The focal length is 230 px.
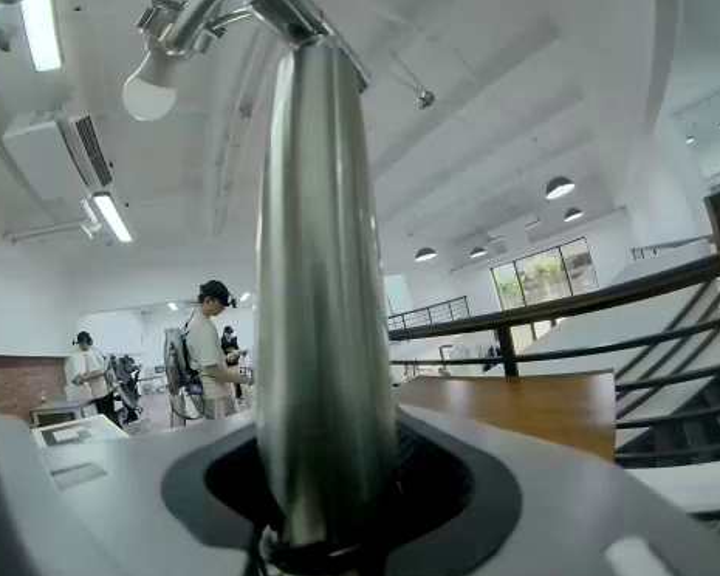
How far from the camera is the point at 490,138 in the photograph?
3340 millimetres

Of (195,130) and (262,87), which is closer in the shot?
(262,87)

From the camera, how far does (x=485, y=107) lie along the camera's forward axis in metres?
2.723

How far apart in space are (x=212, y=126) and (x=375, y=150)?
2.446m

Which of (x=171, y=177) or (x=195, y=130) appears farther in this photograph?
(x=171, y=177)

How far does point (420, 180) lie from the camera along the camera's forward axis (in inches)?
170.77

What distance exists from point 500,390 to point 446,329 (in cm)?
46.3

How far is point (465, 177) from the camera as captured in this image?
430.1cm

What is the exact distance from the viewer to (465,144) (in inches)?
137.41

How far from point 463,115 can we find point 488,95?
0.464 m

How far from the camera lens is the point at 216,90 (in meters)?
1.543

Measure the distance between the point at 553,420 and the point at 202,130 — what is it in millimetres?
3458

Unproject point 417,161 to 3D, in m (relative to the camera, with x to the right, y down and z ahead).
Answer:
(1.021, -2.230, 3.827)

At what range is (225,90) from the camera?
62.14 inches

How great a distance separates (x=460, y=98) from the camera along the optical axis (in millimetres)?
2606

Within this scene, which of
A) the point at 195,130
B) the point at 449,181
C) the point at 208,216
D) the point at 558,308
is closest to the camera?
the point at 558,308

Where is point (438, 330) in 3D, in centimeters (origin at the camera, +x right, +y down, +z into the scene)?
(44.3, 23.7, 126.9)
